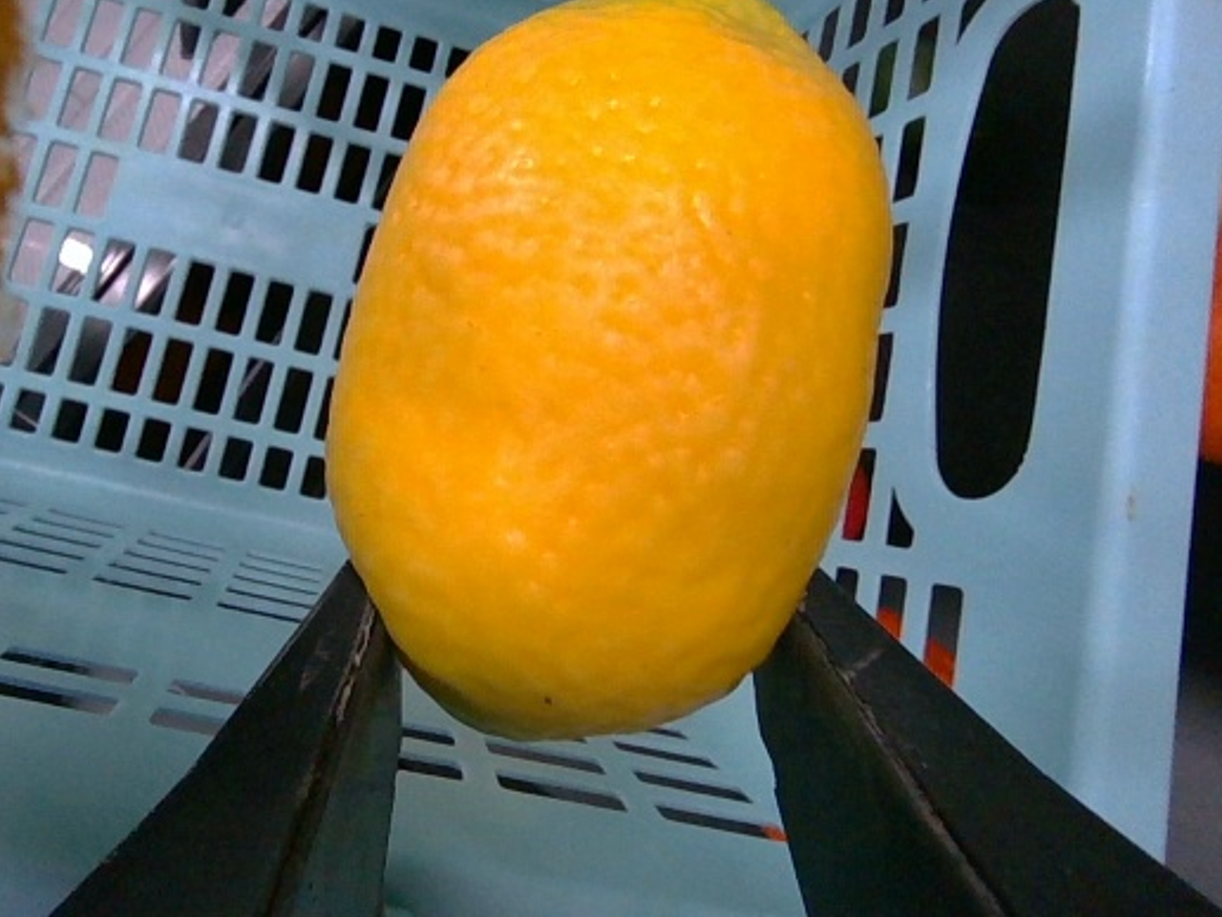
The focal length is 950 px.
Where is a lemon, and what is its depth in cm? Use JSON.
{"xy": [612, 351], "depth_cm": 7.1}
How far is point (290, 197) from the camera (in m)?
0.320
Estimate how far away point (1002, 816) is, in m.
0.062
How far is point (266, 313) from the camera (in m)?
0.317
